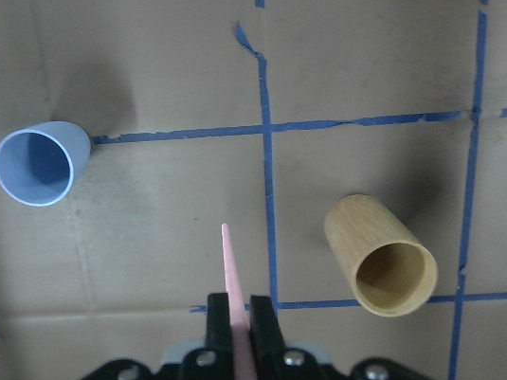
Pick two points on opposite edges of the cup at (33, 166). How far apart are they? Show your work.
True span ≈ 9.9 cm
Edges: (12, 197), (65, 121)
Span in the image = √((65 − 12)² + (197 − 121)²) = 93 px
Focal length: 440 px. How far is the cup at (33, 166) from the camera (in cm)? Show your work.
Distance = focal length × true span / span in the image = 440 × 9.9 / 93 = 46.8 cm
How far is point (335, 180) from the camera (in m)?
0.527
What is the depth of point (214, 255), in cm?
56.3
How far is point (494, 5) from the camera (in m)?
0.466
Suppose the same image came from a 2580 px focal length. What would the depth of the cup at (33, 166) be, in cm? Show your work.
Distance = focal length × true span / span in the image = 2580 × 9.9 / 93 = 274.6 cm
